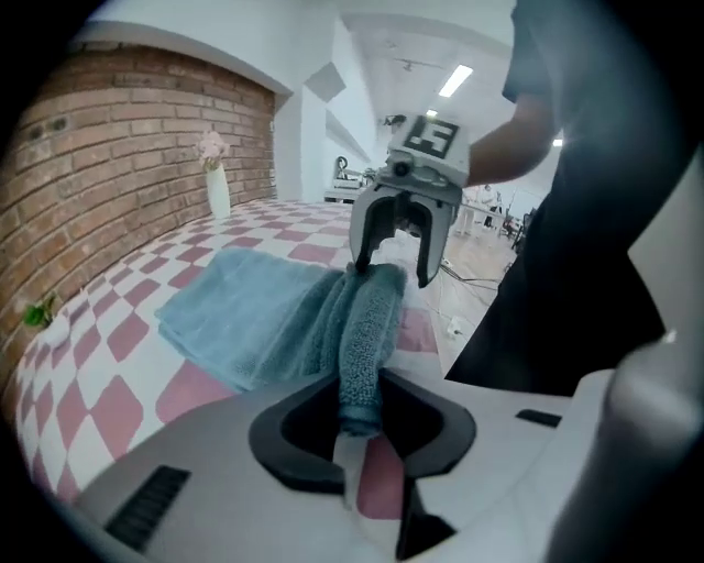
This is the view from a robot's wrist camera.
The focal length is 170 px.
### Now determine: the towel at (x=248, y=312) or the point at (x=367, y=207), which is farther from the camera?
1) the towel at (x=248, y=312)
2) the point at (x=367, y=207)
2

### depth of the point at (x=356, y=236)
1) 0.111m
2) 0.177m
2

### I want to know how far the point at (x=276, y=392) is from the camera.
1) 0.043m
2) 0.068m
2

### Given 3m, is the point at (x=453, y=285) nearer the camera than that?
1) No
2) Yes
2

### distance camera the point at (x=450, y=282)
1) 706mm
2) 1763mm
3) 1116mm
2

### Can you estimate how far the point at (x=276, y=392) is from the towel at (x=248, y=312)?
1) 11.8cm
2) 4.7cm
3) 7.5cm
1

